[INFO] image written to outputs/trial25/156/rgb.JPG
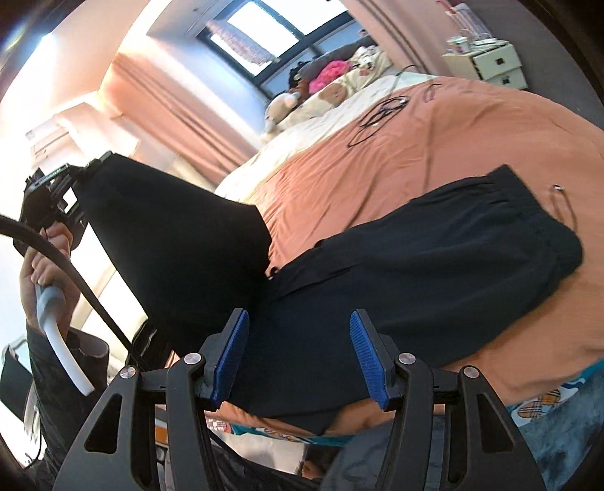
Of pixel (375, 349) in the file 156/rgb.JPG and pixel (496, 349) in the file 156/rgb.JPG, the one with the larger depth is pixel (496, 349) in the file 156/rgb.JPG.
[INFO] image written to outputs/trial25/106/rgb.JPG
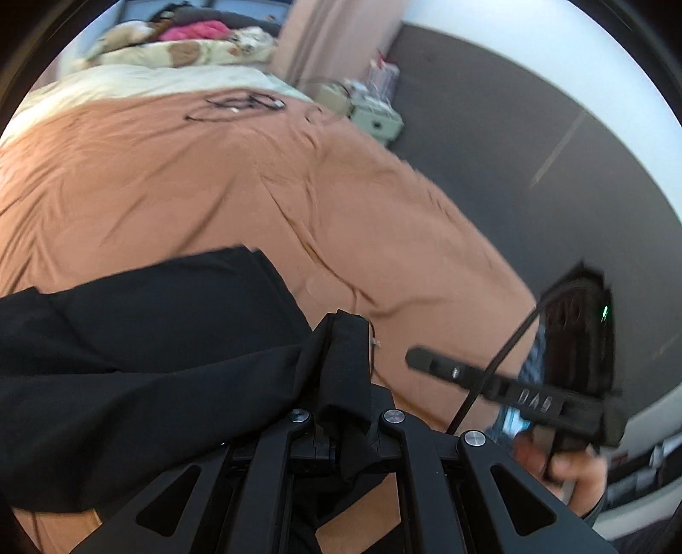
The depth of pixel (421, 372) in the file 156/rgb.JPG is 6.6 cm.
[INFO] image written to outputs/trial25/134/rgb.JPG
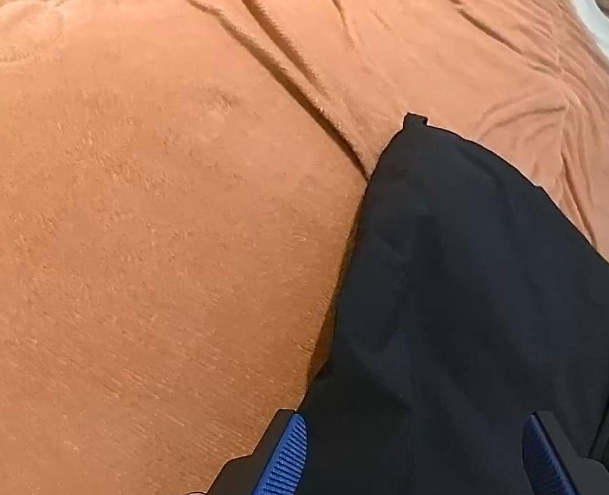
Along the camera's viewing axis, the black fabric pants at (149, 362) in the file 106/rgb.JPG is 14.9 cm out.
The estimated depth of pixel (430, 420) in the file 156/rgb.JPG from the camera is 4.7 cm.
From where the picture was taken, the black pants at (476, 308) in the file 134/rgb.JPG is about 16.9 cm away.
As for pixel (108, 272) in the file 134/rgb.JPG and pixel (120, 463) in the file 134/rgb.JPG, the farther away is pixel (108, 272) in the file 134/rgb.JPG.
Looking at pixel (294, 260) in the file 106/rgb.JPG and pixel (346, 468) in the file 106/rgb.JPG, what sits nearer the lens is pixel (346, 468) in the file 106/rgb.JPG.
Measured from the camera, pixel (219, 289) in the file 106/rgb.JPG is 21.4 cm away.
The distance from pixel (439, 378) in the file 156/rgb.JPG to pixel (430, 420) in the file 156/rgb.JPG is 2.5 cm.
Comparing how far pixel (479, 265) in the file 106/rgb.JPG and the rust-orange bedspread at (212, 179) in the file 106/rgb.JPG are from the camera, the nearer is the rust-orange bedspread at (212, 179) in the file 106/rgb.JPG.
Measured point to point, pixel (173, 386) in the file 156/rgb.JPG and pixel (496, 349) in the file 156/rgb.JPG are 20.6 cm apart.
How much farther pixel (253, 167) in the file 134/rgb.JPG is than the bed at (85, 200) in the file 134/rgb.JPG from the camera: 4.1 cm.
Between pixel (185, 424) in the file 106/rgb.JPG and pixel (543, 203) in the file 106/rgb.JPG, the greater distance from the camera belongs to pixel (543, 203) in the file 106/rgb.JPG.
